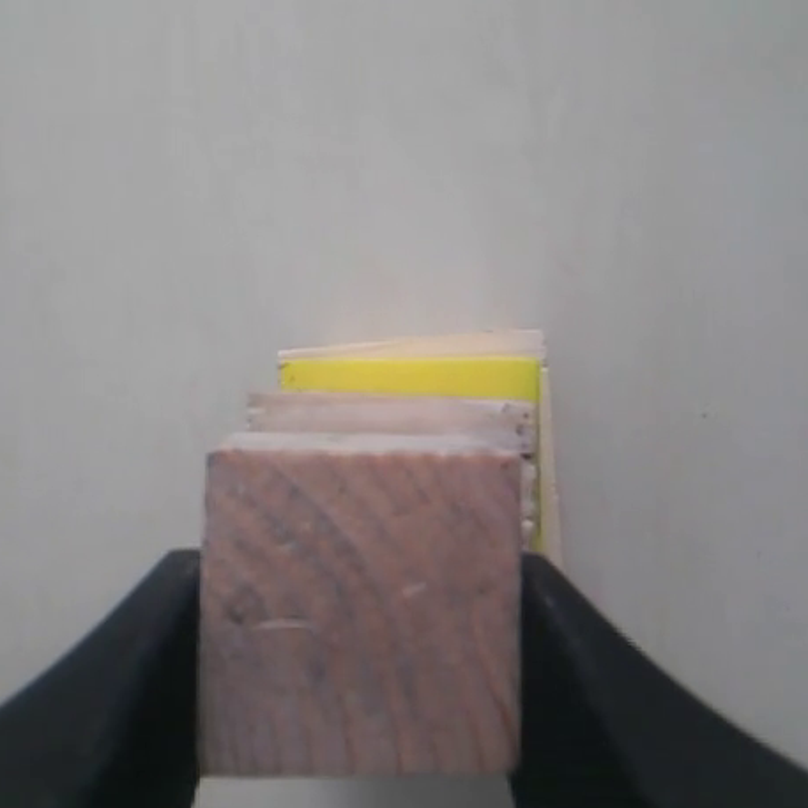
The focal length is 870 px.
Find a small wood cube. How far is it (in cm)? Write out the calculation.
Position in the image: (412, 605)
Edge pixels: (202, 604), (517, 604)
Apparent size = 517 - 202 = 315 px
Real size: about 3.6 cm
Distance = focal length * real size / apparent size = 870 * 3.6 / 315 = 9.9 cm
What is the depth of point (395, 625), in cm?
9.4
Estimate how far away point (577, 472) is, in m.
0.331
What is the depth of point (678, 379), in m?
0.328
